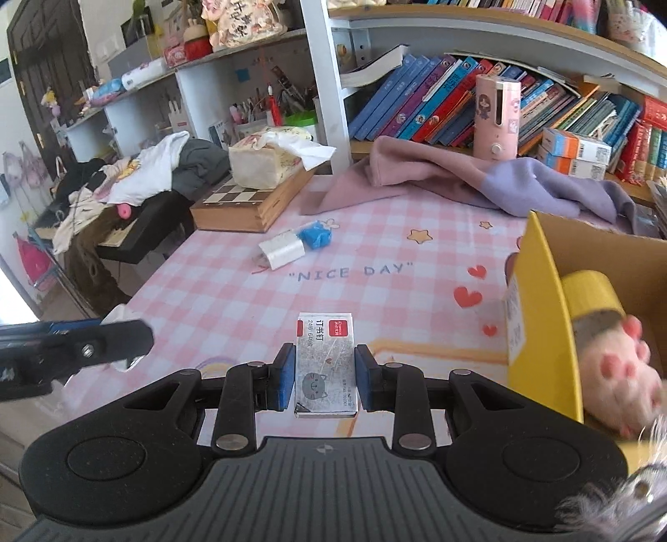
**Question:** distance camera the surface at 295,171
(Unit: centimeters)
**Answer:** Depth: 50.9 cm.

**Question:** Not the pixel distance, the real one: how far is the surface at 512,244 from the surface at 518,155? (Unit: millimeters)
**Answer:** It comes to 248 mm.

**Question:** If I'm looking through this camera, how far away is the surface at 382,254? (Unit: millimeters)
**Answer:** I'd estimate 397 mm.

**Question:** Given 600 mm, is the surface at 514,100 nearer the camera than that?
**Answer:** Yep.

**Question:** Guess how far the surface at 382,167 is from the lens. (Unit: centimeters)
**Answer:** Close to 46.2 cm.

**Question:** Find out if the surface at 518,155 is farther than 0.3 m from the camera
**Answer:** Yep.

